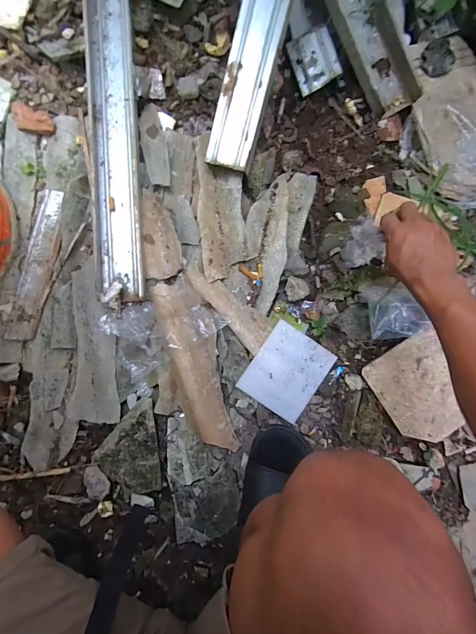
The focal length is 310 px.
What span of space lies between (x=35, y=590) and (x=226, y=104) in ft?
2.13

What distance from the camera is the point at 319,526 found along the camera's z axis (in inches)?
6.48

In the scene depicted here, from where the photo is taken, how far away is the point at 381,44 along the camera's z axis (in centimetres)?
51.6

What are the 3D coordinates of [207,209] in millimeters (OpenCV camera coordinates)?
(-54, -191, 553)

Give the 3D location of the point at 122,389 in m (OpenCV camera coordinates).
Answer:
(-0.197, 0.124, 0.536)

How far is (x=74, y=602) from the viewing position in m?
0.30

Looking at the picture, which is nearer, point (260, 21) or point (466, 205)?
point (260, 21)

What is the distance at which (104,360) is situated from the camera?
0.52 m

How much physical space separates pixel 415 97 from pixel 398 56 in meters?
0.07

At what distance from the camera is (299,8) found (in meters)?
0.55

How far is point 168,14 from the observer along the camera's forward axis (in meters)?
0.55

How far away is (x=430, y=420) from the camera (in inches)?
20.97

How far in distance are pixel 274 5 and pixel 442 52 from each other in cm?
29.4

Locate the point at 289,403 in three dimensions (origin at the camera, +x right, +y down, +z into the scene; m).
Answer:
(0.087, 0.147, 0.530)

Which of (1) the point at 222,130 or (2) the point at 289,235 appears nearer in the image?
(1) the point at 222,130

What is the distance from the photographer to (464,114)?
538 mm

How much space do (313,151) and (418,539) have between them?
23.21 inches

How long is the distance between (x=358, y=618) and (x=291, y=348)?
0.41 meters

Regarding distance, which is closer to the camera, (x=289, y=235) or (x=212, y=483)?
(x=212, y=483)

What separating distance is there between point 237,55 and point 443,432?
703 mm

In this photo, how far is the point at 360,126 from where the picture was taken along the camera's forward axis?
1.785ft
